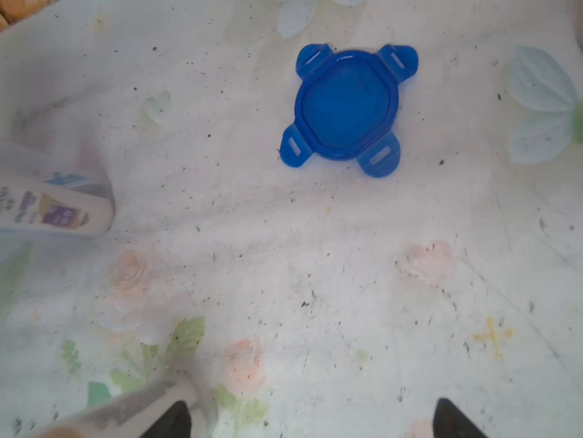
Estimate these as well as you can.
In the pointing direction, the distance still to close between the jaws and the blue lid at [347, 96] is 8.2 inches.
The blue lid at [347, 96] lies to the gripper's right.
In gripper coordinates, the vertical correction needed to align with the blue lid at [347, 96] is 3.3 inches up.
